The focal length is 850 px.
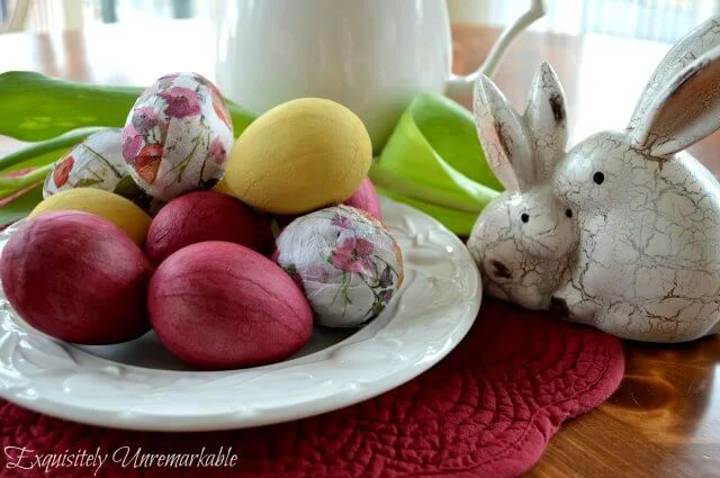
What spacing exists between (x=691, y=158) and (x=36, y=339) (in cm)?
32

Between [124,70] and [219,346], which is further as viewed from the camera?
[124,70]

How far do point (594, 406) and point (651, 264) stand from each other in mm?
80

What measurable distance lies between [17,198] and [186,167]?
0.17 meters

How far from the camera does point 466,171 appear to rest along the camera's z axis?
24.1 inches

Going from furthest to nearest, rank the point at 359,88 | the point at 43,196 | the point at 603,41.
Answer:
the point at 603,41 → the point at 359,88 → the point at 43,196

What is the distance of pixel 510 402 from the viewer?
0.38m

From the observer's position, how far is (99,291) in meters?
0.36

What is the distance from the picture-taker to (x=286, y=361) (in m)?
0.36

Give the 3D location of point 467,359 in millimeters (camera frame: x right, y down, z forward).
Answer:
(52, 59, 412)

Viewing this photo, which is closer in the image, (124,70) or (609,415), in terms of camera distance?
(609,415)

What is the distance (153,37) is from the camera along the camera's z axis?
1.01 meters

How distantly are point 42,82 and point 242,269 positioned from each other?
0.28 metres

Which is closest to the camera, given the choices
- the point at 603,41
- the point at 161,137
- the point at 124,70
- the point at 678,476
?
the point at 678,476

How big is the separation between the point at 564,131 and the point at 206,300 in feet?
0.70

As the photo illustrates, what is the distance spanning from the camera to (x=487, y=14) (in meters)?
2.20

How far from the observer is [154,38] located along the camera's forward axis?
1007mm

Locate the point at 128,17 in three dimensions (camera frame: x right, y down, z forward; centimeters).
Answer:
(-59, -57, 216)

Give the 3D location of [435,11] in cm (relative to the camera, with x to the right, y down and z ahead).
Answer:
(6, -17, 64)

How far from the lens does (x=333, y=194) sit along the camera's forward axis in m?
0.42

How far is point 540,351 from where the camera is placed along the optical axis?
42 cm

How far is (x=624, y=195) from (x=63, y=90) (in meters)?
0.37
